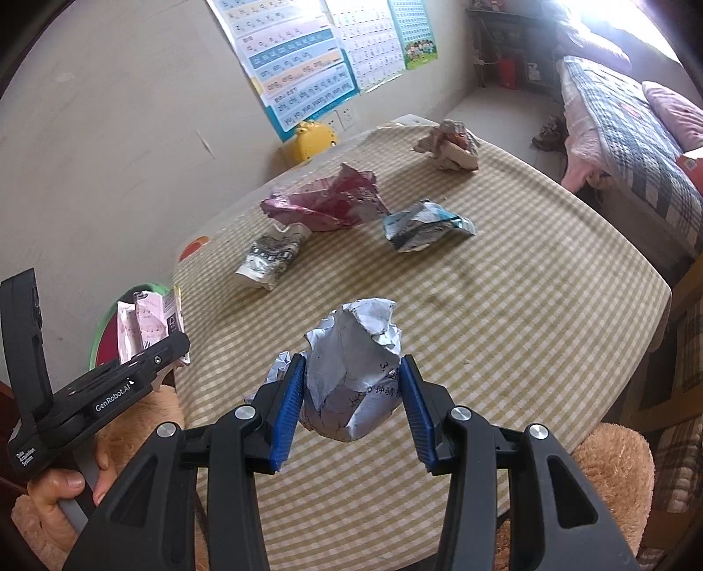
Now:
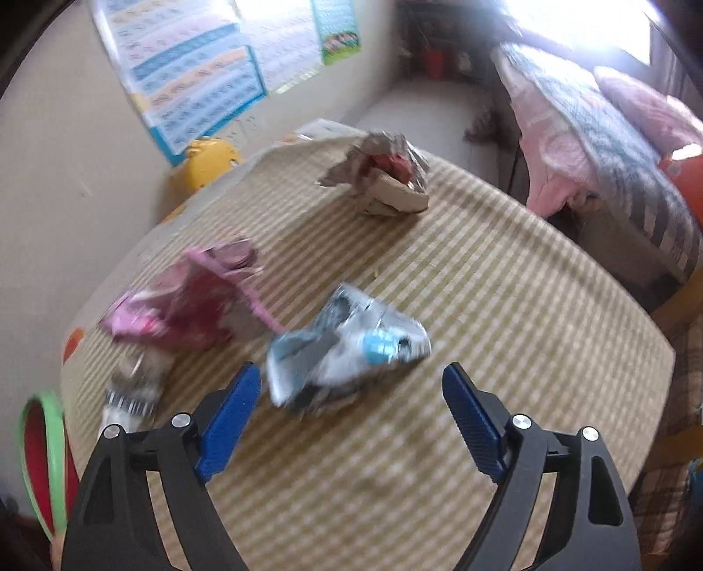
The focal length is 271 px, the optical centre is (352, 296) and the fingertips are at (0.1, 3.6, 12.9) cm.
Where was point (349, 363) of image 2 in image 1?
[429, 216]
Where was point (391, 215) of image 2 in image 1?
[456, 169]
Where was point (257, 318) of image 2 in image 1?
[378, 206]
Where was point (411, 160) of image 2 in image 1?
[468, 138]
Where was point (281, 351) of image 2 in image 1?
[391, 219]
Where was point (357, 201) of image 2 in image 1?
[436, 161]
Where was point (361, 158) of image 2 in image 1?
[438, 134]
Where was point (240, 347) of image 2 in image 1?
[360, 228]
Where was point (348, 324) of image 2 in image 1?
[429, 204]
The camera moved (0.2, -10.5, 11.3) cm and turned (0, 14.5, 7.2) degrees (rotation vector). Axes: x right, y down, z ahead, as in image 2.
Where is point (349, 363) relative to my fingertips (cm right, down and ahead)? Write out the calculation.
Match in image 1: (429, 216)
Lens distortion: small
Corrected for the turn = (429, 216) rotated by (0, -14.5, -7.2) degrees = (348, 214)
Disparity in y = 214 - 363 = -149 px
Pixels from centre = 214 - 296 = -82 px
Depth = (focal length * move down - pixels from centre * move ahead) / disparity = (271 * (-10.5) - (-82) * 11.3) / (-149) = (-2845.5 - (-926.6)) / (-149) = -1918.9 / (-149) = 12.9 cm
Right of the camera = (x - centre x) * depth / focal length = (349 - 352) * 12.9 / 271 = -0.1 cm
Down from the camera = (y - centre y) * depth / focal length = (363 - 296) * 12.9 / 271 = 3.2 cm
Offset = (right, down, depth) - fingertips = (-0.1, 3.2, 12.9) - (0.1, 3.6, 12.9) = (-0.2, -0.4, 0.0) cm
Between the fingers? yes
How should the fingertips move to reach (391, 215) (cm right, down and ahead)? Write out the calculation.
Match in image 1: (456, 169)
Lens distortion: too large to triangulate
Estimated depth ≈ 19.5 cm
Right of the camera ≈ 2.9 cm
Down from the camera ≈ -6.1 cm
Offset = (right, down, depth) - fingertips = (2.9, -6.1, 19.5) - (0.1, 3.6, 12.9) = (2.8, -9.7, 6.6) cm
Between the fingers? no
